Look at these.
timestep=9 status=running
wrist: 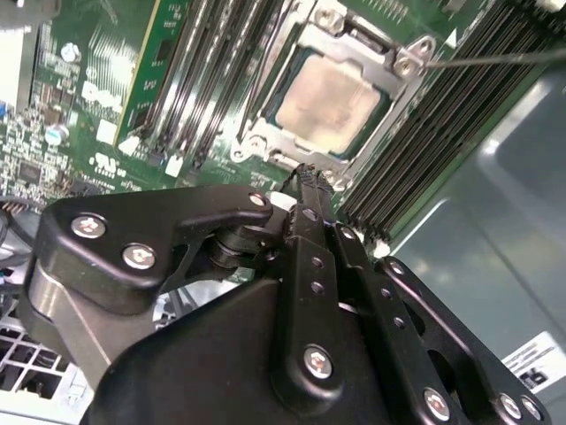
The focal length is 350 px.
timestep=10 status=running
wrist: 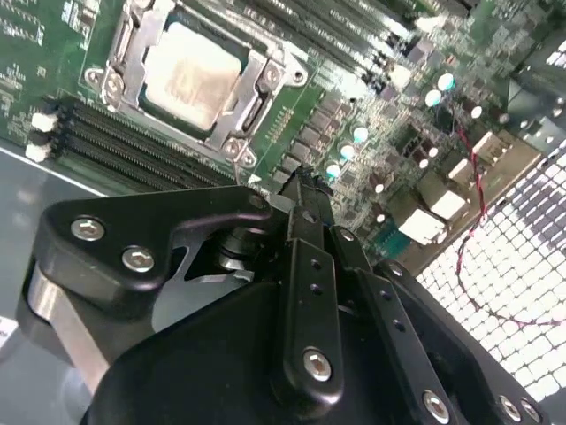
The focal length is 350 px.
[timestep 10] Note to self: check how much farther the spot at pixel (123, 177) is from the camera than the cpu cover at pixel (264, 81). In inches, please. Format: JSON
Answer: {"value_in": 1.4}
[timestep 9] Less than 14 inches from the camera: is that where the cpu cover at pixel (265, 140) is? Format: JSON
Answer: {"value": true}
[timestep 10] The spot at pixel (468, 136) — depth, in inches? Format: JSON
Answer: {"value_in": 7.5}
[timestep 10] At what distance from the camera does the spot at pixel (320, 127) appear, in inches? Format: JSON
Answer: {"value_in": 7.5}
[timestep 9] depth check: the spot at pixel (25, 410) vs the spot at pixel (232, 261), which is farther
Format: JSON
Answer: {"value": "spot at pixel (25, 410)"}
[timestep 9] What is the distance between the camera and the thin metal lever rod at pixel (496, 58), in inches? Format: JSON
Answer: {"value_in": 6.6}
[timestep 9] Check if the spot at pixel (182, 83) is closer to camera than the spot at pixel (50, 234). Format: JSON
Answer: {"value": false}
